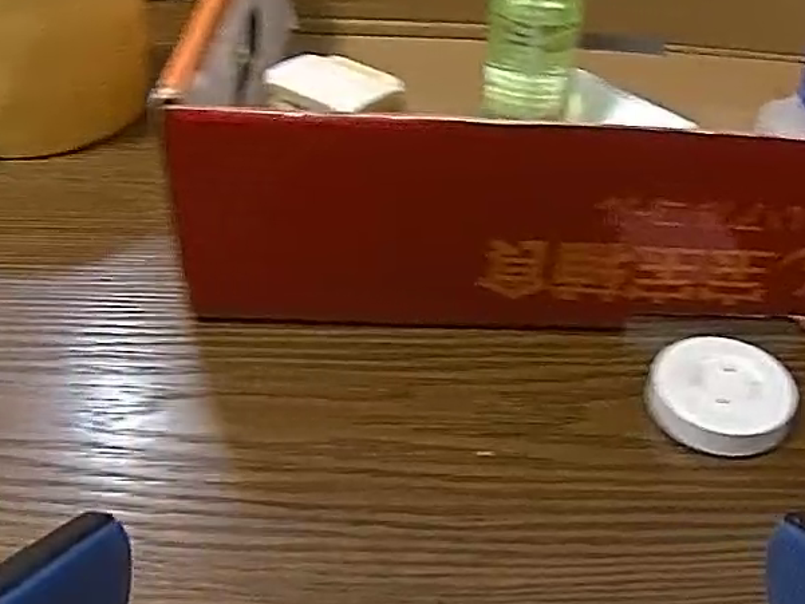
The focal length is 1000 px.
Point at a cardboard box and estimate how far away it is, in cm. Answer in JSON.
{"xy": [429, 212], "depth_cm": 27.0}
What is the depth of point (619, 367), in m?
0.287
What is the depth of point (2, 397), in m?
0.261
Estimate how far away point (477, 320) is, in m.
0.294
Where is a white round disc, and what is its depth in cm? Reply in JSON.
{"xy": [719, 394], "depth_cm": 26.6}
